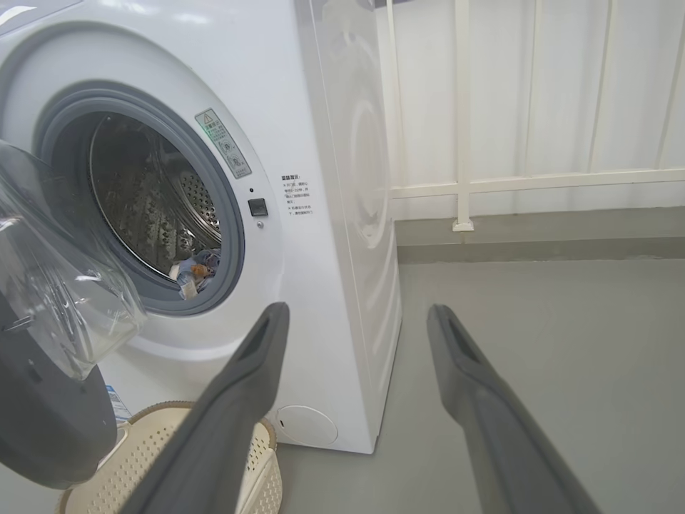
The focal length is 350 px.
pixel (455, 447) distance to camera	59.3 cm
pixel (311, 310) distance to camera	47.1 cm
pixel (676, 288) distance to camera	90.4 cm
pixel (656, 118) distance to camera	107.4 cm
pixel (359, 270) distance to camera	52.1 cm
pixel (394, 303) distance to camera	84.4 cm
